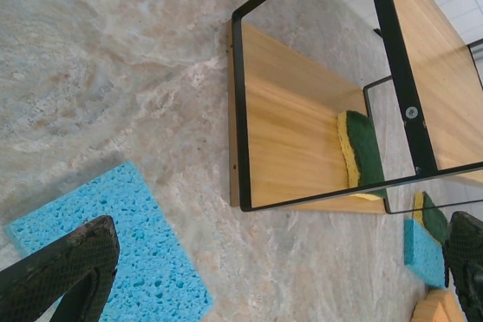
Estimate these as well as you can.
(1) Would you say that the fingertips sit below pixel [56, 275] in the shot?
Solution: no
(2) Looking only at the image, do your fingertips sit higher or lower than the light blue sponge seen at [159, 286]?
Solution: higher
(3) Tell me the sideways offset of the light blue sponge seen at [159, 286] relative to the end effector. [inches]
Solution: left 3.1
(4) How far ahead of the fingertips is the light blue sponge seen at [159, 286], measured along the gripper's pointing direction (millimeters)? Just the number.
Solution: 73
